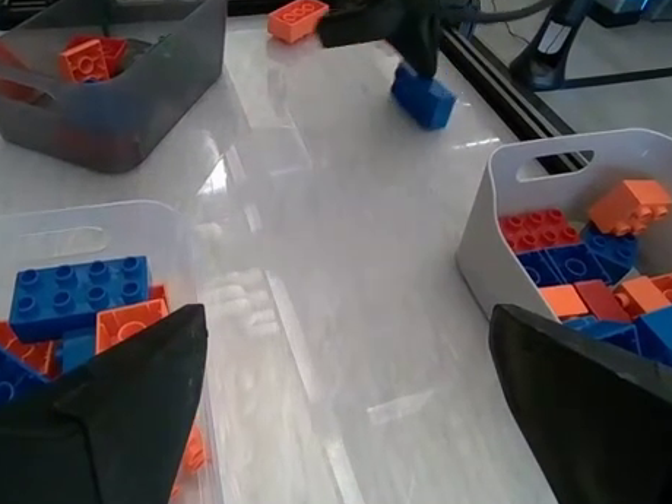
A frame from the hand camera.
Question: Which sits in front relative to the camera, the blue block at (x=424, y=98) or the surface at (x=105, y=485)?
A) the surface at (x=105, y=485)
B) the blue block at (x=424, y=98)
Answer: A)

